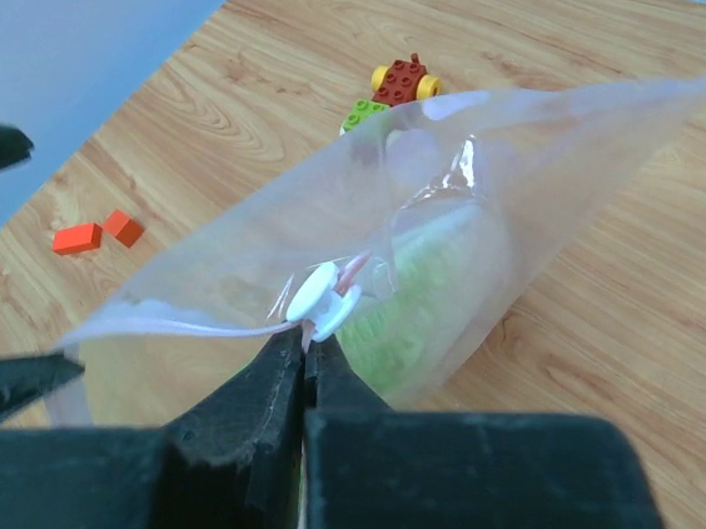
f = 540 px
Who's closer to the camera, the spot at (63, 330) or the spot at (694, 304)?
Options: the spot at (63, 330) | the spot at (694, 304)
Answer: the spot at (694, 304)
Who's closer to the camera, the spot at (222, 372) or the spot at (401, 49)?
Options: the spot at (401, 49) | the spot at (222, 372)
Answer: the spot at (222, 372)
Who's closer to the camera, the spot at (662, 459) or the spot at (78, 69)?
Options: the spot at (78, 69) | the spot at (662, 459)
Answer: the spot at (662, 459)
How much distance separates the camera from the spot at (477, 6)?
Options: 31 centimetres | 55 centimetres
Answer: 55 centimetres
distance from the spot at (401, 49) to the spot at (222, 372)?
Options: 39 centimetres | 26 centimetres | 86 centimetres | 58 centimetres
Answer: 39 centimetres
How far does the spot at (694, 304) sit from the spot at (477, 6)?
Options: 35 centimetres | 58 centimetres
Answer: 35 centimetres
